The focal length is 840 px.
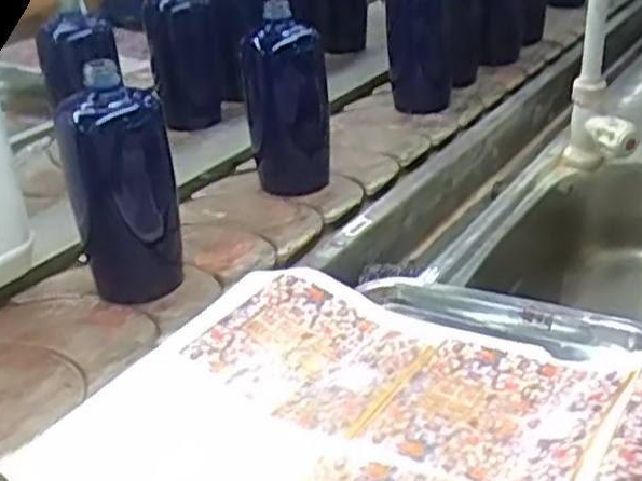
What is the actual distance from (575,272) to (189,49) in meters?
0.567

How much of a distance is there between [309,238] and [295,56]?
203mm

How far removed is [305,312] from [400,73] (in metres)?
0.559

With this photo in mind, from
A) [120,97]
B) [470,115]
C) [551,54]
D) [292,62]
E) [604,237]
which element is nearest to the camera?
[120,97]

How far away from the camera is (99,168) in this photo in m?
0.676

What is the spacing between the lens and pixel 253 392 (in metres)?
0.583

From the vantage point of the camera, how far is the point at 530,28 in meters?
1.321

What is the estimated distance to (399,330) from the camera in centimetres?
65.3

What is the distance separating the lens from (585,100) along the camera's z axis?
3.025 ft

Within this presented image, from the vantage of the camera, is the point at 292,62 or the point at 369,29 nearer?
the point at 292,62

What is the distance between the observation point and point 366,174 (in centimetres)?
92.6

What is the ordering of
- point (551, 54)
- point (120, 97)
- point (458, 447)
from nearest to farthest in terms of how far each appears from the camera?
point (458, 447) < point (120, 97) < point (551, 54)

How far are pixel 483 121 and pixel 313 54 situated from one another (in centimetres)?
31.0

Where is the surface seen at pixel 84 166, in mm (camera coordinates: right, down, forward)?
(-186, -58, 674)

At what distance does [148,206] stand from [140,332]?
10.5 cm

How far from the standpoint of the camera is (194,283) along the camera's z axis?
0.734 metres

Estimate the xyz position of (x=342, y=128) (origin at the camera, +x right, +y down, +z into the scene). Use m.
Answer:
(0.028, -0.145, 1.092)

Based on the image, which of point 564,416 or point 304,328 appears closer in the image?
point 564,416

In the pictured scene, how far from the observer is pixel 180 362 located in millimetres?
601

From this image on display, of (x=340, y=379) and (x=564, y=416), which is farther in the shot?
(x=340, y=379)

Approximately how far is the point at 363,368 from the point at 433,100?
0.603 meters

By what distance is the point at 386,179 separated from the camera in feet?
2.888

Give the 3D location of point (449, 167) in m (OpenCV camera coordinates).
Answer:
(0.133, -0.076, 0.869)
